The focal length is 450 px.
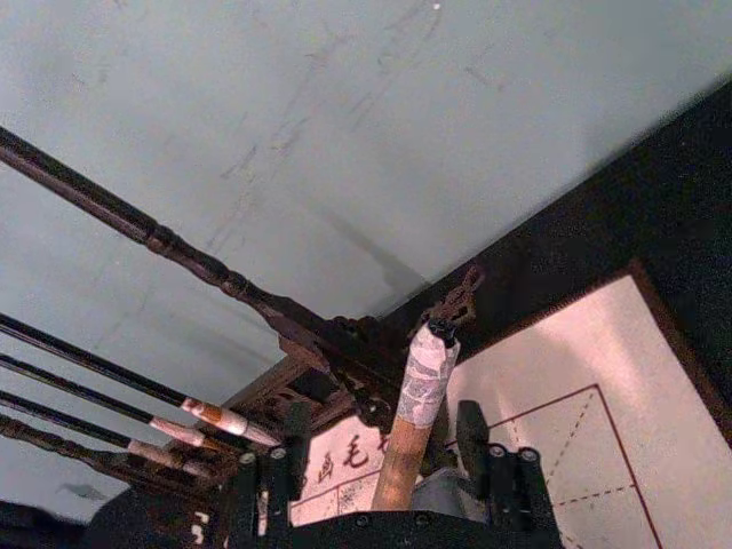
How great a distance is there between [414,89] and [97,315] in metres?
0.369

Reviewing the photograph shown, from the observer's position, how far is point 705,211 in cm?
23.4

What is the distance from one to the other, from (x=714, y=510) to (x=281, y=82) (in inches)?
11.76

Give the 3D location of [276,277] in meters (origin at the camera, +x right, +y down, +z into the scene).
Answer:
(-0.077, 0.002, 0.398)

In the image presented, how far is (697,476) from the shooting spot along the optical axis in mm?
179

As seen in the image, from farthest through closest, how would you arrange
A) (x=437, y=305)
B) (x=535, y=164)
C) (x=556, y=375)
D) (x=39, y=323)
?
(x=39, y=323)
(x=437, y=305)
(x=535, y=164)
(x=556, y=375)

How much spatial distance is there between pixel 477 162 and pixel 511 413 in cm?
16.8

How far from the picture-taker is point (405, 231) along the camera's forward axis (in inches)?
14.14

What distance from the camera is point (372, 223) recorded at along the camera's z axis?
355 millimetres

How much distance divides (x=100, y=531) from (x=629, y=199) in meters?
0.901

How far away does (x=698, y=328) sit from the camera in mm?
207

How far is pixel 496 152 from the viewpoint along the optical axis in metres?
0.309

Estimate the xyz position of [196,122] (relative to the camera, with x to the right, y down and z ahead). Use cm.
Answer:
(-11.1, -10.1, 29.8)

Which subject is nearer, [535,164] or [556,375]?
[556,375]

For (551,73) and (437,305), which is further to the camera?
(437,305)

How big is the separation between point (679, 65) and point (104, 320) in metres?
0.512

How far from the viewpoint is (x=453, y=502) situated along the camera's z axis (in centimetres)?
18.6

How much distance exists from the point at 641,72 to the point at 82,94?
0.348 meters

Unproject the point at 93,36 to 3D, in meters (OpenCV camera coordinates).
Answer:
(-0.158, -0.140, 0.261)

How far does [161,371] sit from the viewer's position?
50.6 cm

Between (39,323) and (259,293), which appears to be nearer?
(259,293)

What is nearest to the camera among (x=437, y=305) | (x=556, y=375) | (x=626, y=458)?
(x=626, y=458)

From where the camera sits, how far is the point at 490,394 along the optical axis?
10.84 inches
